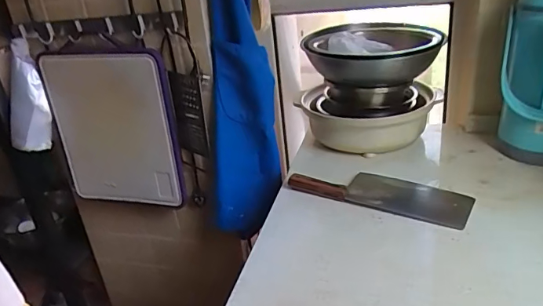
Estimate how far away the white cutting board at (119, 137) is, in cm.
99.8
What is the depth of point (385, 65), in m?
0.939
